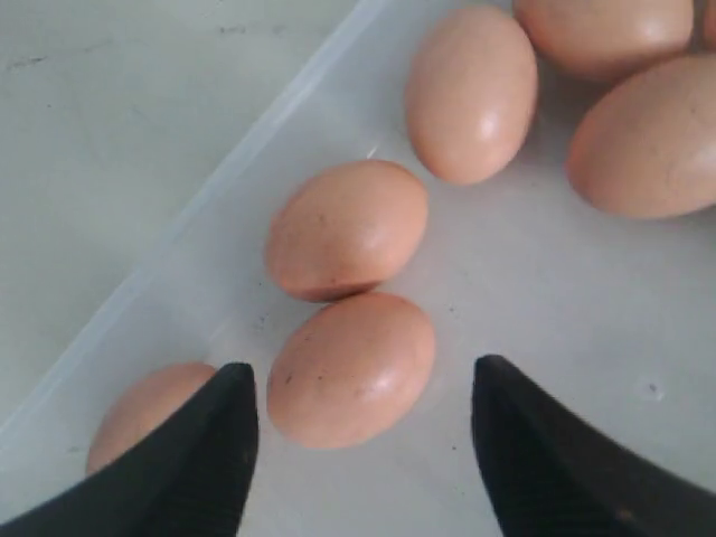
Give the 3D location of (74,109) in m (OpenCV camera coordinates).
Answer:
(-0.138, -0.067, 0.272)

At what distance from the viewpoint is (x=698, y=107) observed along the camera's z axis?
13.8 centimetres

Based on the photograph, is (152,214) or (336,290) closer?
(336,290)

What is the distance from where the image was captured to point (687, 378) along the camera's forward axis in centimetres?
16.6

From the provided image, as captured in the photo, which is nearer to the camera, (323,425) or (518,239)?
(323,425)

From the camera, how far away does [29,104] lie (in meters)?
0.283

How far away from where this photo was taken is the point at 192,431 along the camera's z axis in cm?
8.8

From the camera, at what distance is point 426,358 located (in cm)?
15.6

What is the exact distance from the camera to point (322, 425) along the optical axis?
14.8cm

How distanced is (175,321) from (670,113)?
188 mm

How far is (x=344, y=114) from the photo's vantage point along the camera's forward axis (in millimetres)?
223

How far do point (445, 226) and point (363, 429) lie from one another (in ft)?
0.267

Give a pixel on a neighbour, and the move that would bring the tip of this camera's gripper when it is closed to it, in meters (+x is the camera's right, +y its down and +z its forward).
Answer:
(348, 229), offset (-0.004, -0.039, 0.044)

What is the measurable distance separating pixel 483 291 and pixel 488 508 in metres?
0.069

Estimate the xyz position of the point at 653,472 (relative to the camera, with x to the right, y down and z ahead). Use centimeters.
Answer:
(3.9, 3.0, 7.4)

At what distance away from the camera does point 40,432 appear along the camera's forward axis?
0.238 metres

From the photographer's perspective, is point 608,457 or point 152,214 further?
point 152,214

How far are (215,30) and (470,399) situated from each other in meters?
0.194
